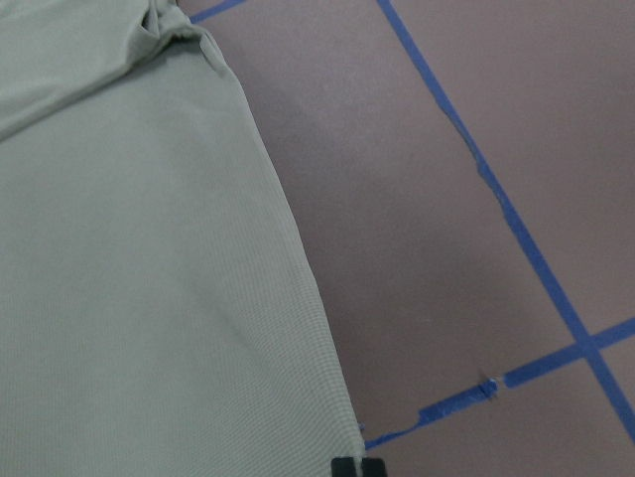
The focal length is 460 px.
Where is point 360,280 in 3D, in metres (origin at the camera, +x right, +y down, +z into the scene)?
(0.031, 0.032, 0.334)

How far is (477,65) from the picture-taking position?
37.6 cm

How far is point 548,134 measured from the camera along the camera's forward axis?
34.8cm

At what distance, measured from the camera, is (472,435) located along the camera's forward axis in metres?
0.291

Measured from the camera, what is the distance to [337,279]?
337 millimetres

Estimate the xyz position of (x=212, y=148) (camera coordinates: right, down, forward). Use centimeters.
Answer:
(-8.7, -7.3, 37.7)

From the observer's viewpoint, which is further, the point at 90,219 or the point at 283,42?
the point at 283,42

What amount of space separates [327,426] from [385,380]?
11.6 cm

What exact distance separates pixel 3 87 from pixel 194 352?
13.21 inches

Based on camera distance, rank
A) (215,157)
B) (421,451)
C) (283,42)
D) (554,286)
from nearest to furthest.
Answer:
(421,451) < (554,286) < (215,157) < (283,42)

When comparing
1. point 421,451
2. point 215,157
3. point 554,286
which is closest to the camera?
point 421,451

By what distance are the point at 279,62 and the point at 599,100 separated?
261mm

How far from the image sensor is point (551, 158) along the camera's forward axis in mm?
342

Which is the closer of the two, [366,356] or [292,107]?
[366,356]

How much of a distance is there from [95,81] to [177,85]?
0.275ft

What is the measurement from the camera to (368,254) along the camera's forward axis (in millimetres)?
340

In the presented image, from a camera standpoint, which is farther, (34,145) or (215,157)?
(34,145)

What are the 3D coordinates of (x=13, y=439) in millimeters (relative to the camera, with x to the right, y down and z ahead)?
(-216, 143, 322)

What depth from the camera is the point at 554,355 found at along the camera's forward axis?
0.300 m

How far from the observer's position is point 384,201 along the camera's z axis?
0.351 meters

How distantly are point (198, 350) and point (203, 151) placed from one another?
0.535ft

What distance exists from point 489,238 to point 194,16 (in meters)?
0.338

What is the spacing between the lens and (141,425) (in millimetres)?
308
